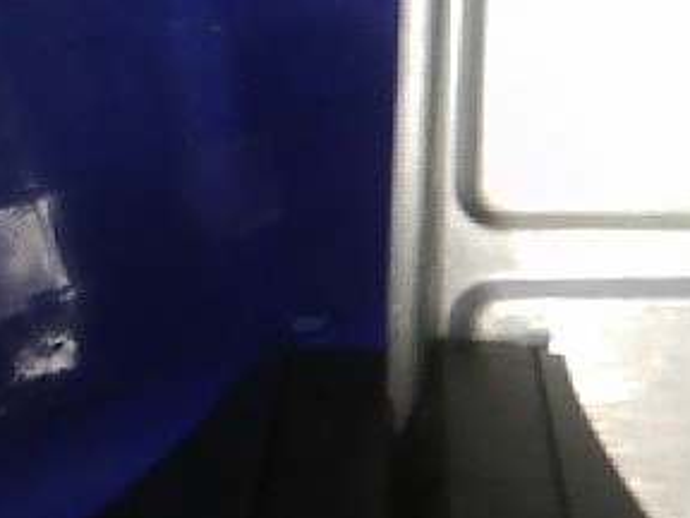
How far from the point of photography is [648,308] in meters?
0.138

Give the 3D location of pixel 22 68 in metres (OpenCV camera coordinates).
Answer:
(-0.087, -0.052, 0.321)

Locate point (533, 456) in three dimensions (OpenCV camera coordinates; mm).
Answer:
(15, 16, 97)

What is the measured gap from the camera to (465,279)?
12.8 cm

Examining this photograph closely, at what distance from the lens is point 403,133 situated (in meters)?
0.118

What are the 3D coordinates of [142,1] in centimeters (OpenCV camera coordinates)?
(-5.4, -6.9, 31.6)

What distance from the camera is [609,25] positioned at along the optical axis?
0.410ft

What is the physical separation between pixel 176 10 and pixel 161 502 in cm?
24.6

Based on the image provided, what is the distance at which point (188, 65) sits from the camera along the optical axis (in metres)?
0.316

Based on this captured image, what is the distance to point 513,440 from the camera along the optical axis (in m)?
0.099

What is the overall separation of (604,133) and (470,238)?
20 mm

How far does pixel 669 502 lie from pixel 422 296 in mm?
45

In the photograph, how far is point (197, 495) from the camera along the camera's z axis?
87 millimetres

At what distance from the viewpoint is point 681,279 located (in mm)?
137

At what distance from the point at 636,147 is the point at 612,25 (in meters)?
0.015

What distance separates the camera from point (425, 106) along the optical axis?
117 mm
